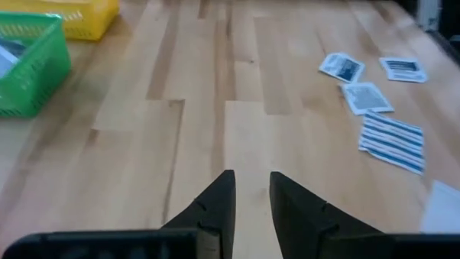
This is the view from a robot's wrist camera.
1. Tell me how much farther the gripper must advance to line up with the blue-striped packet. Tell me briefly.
13.8 cm.
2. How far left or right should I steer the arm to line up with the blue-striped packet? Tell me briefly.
About 15.2 cm right.
